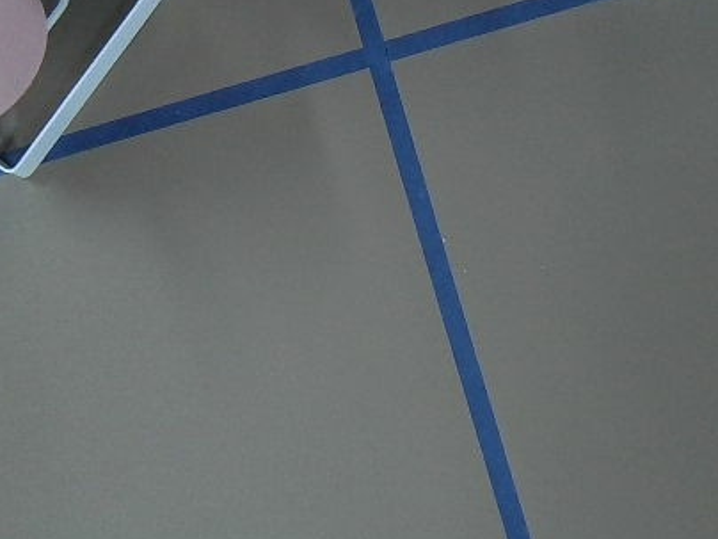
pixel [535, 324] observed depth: 0.370 meters
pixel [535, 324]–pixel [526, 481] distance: 0.070 meters
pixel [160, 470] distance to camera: 0.381 meters
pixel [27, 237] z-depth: 0.389 meters
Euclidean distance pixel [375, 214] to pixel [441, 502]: 0.133 meters
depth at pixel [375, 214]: 0.378 meters
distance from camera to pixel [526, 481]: 0.368 meters
